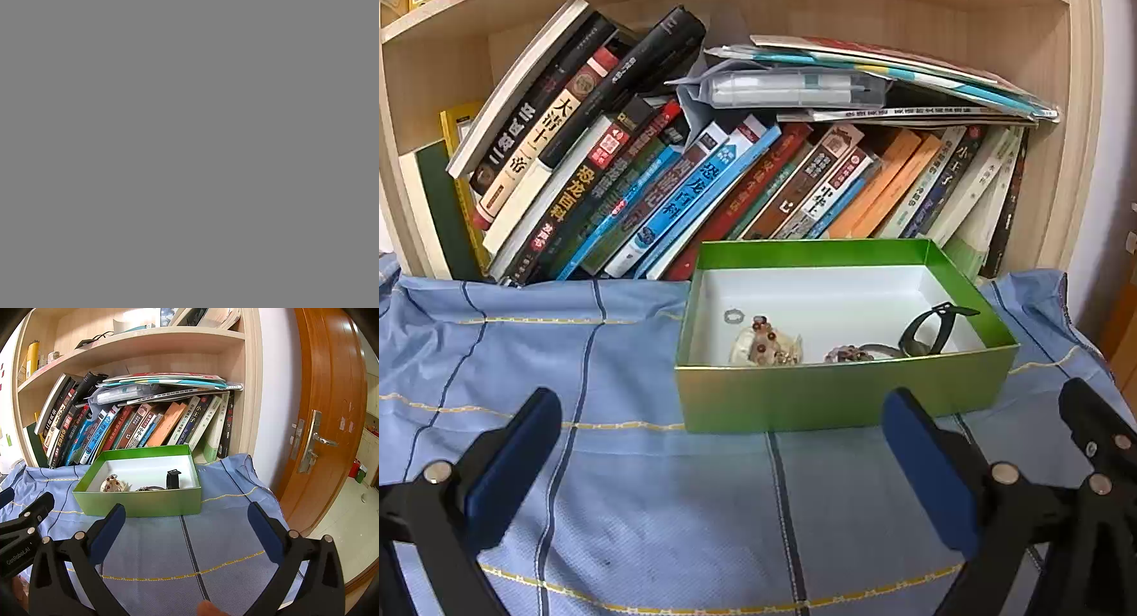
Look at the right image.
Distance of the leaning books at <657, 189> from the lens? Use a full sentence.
Relative to the camera, the leaning books at <657, 189> sit at a depth of 40.6 centimetres.

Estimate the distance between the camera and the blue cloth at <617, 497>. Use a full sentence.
The blue cloth at <617, 497> lies at roughly 24.9 centimetres from the camera.

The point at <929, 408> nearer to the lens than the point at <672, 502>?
No.

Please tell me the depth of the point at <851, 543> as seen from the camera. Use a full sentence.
The camera depth at the point at <851, 543> is 22.7 centimetres.

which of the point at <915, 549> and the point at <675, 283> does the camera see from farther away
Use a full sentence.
Between the point at <915, 549> and the point at <675, 283>, the one lying at greater depth is the point at <675, 283>.

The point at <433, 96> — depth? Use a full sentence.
The distance between the camera and the point at <433, 96> comes out to 32.3 centimetres.

